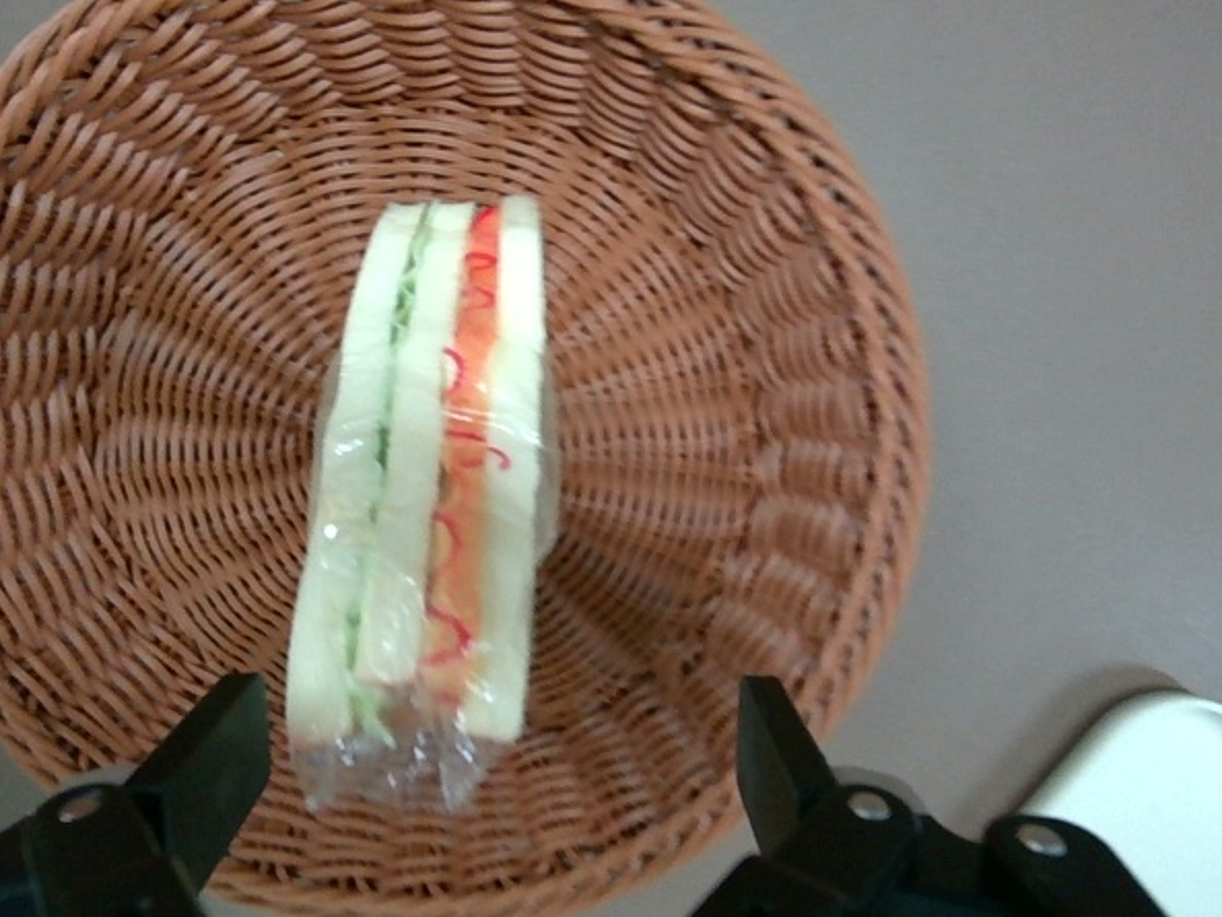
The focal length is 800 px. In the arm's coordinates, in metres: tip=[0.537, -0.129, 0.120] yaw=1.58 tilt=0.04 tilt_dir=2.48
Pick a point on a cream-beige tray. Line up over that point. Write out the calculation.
Cream-beige tray: at (1150, 794)
Spot straight below the gripper: (509, 689)
Gap right in the picture ~ 0.237 m
Gap up in the picture ~ -0.108 m
Picture right, in the arm's axes = (cos(yaw), sin(yaw)) = (cos(1.58), sin(1.58)) = (-0.009, 1.000)
Picture up, in the arm's axes = (-sin(yaw), cos(yaw)) = (-1.000, -0.009)
Move = gap right * picture right + gap up * picture up = 0.237 * (-0.009, 1.000) + (-0.108) * (-1.000, -0.009) = (0.106, 0.238) m
New position = tip + move = (0.537, -0.129) + (0.106, 0.238) = (0.643, 0.109) m
Length of the move = sqrt(0.106**2 + 0.238**2) = 0.261 m
Lined up before moving (within 0.02 m)? 0.261 >= 0.02, so no
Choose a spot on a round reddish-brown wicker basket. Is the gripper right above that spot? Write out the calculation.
Round reddish-brown wicker basket: at (110, 341)
Spot straight below the gripper: (509, 689)
Gap right in the picture ~ -0.133 m
Gap up in the picture ~ 0.070 m
Picture right, in the arm's axes = (cos(yaw), sin(yaw)) = (cos(1.58), sin(1.58)) = (-0.009, 1.000)
Picture up, in the arm's axes = (-sin(yaw), cos(yaw)) = (-1.000, -0.009)
Move = gap right * picture right + gap up * picture up = -0.133 * (-0.009, 1.000) + 0.070 * (-1.000, -0.009) = (-0.069, -0.134) m
New position = tip + move = (0.537, -0.129) + (-0.069, -0.134) = (0.468, -0.263) m
Length of the move = sqrt((-0.069)**2 + (-0.134)**2) = 0.151 m
Lined up (within 0.02 m)? 0.151 >= 0.02, so no
